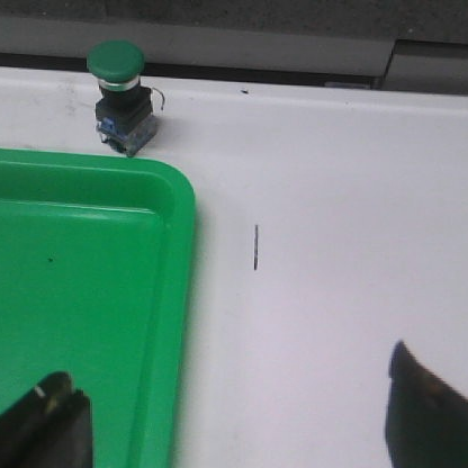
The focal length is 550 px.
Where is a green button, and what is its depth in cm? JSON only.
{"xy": [113, 61], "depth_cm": 36.7}
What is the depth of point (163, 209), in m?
0.381
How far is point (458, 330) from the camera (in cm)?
35.3
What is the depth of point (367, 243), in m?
0.387
